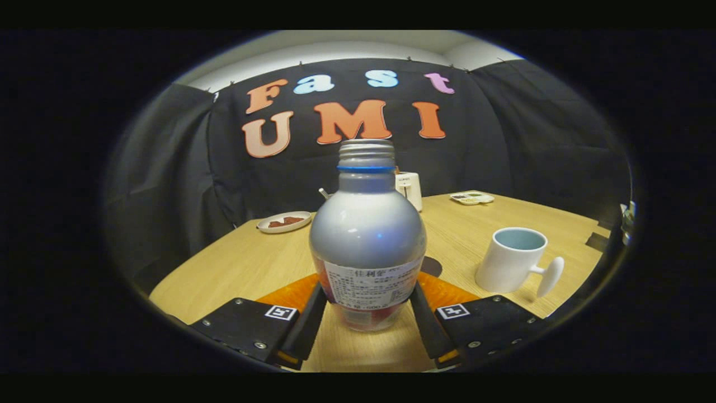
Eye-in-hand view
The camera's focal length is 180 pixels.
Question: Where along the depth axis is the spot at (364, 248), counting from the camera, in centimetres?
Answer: 7.5 centimetres

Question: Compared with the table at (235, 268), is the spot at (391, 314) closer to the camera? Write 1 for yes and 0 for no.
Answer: 1

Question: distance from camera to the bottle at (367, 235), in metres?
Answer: 0.076 metres

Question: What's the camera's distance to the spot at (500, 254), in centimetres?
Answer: 12.8 centimetres

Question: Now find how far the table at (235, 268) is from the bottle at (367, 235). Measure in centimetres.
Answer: 34.7 centimetres

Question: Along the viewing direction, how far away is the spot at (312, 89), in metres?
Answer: 0.618 metres

